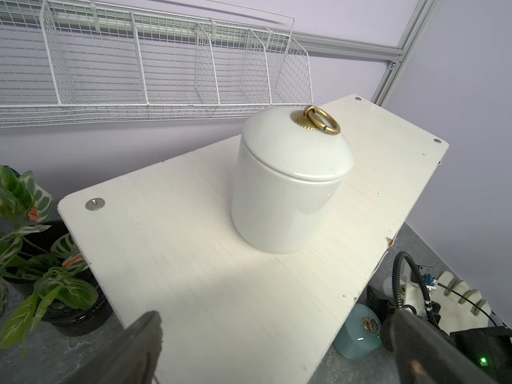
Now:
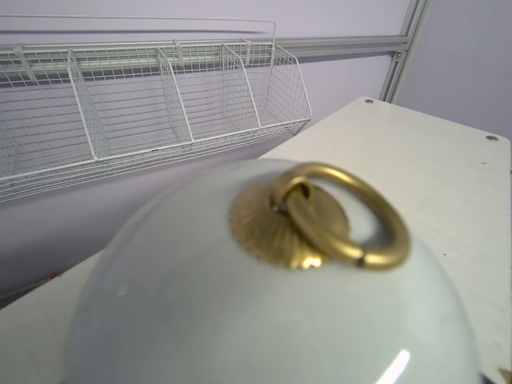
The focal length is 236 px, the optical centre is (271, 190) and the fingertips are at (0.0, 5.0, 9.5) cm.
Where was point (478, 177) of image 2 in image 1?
[416, 161]
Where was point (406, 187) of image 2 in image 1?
[367, 158]
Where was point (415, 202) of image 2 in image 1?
[370, 166]
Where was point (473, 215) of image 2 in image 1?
[403, 179]
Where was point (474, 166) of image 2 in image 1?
[416, 155]
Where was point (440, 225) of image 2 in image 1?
[381, 180]
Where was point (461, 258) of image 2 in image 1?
[387, 197]
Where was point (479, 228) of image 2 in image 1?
[403, 186]
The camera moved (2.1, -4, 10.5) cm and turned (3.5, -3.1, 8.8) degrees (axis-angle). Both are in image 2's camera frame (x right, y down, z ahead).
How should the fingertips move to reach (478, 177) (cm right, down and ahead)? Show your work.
In image 1: (416, 161)
Lens distortion: small
Without the rotation = (416, 161) rotated by (-3.5, 3.1, -8.8) degrees = (428, 151)
Disparity in x = 428 - 478 = -50 px
Pixels from centre = 428 - 271 = 157 px
Depth = (focal length · move right - pixels from centre · move ahead) / disparity = (236 · 2.1 - 157 · 10.5) / (-50) = (495.6 - 1648.5) / (-50) = -1152.9 / (-50) = 23.1 cm
Right of the camera = (x - centre x) · depth / focal length = (478 - 271) · 23.1 / 236 = 20.3 cm
Down from the camera = (y - centre y) · depth / focal length = (177 - 190) · 23.1 / 236 = -1.3 cm
From the fingertips = (right, down, depth) - fingertips = (20.3, -1.3, 23.1) - (0.0, 5.0, 9.5) = (20.3, -6.3, 13.6) cm
Between the fingers? no
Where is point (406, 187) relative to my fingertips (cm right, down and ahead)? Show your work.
In image 1: (367, 158)
Lens distortion: small, but non-square pixels can throw off triangulation
Depth by eye ≈ 20.5 cm
Right of the camera = (x - centre x) · depth / focal length = (406 - 271) · 20.5 / 236 = 11.7 cm
Down from the camera = (y - centre y) · depth / focal length = (187 - 190) · 20.5 / 236 = -0.3 cm
From the fingertips = (right, down, depth) - fingertips = (11.7, -0.3, 20.5) - (0.0, 5.0, 9.5) = (11.7, -5.3, 11.0) cm
Between the fingers? no
